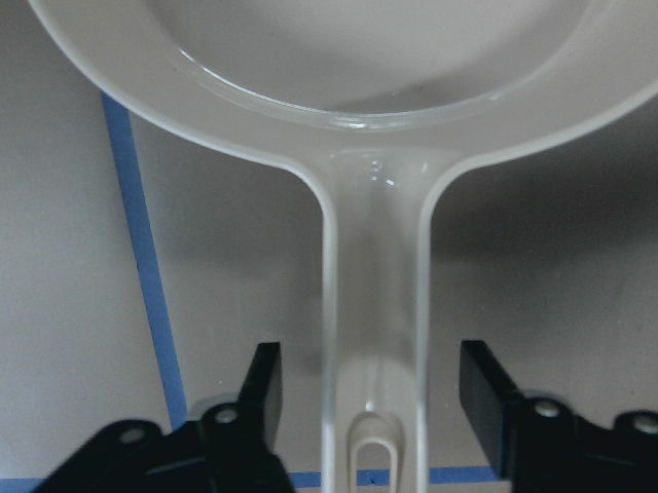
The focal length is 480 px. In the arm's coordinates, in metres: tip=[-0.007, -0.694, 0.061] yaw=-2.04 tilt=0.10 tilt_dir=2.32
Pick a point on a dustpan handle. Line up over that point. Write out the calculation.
Dustpan handle: at (374, 298)
Spot straight below the gripper: (371, 355)
Offset right in the image ≈ 0.001 m
Offset up in the image ≈ 0.018 m
Image right, in the arm's axes = (cos(yaw), sin(yaw)) = (cos(-2.04), sin(-2.04)) = (-0.452, -0.892)
Image up, in the arm's axes = (-sin(yaw), cos(yaw)) = (0.892, -0.452)
Move = offset right × image right + offset up × image up = 0.001 × (-0.452, -0.892) + 0.018 × (0.892, -0.452) = (0.016, -0.009) m
New position = tip + move = (-0.007, -0.694) + (0.016, -0.009) = (0.009, -0.703) m
Distance to move = √(0.016² + (-0.009)²) = 0.018 m
Lined up before moving (within 0.02 m)? 0.018 < 0.02, so yes
